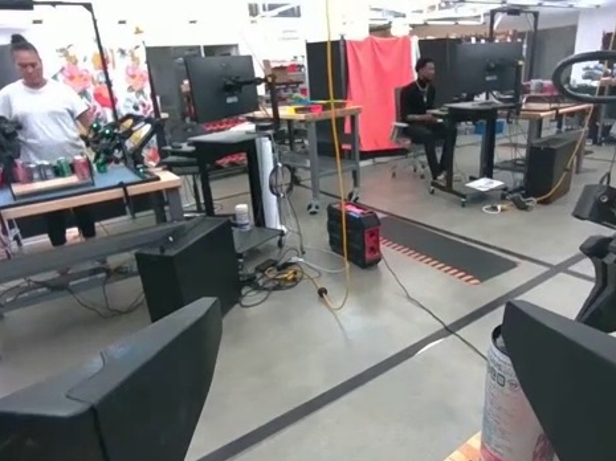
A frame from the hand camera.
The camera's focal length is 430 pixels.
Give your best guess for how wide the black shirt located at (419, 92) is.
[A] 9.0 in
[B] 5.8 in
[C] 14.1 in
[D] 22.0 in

C

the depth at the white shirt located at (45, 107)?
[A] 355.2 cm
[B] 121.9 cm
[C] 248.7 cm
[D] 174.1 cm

C

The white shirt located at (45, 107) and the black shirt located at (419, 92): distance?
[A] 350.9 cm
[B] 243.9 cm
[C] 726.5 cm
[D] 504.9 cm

A

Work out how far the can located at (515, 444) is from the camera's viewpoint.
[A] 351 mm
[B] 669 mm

A

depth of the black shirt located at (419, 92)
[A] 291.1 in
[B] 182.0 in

B

